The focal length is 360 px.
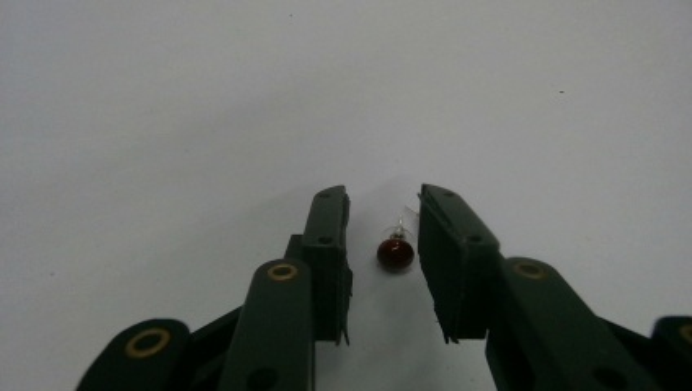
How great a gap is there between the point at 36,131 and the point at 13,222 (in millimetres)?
37

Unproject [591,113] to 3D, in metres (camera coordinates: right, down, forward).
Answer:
(0.108, -0.037, 0.155)

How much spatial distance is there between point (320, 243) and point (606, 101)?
0.521 ft

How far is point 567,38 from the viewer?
17.8cm

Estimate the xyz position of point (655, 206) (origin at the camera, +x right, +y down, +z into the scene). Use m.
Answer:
(0.118, 0.004, 0.135)

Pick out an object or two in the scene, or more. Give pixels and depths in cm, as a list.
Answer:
- small dark red bead [395, 253]: 10.5 cm
- white desk [204, 98]: 14.3 cm

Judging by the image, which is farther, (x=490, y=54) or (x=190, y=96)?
(x=490, y=54)

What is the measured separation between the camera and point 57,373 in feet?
0.314

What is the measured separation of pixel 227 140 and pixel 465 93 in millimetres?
102

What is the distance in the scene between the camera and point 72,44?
0.151 meters

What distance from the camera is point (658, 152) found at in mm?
147

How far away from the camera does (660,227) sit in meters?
0.131

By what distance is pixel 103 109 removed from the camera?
0.449 ft

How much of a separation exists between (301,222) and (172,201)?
45 mm

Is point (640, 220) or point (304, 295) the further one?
point (640, 220)

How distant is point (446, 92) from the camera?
154 millimetres

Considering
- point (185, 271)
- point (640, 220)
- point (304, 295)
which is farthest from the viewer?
point (640, 220)

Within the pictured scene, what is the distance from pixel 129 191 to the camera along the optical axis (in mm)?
122
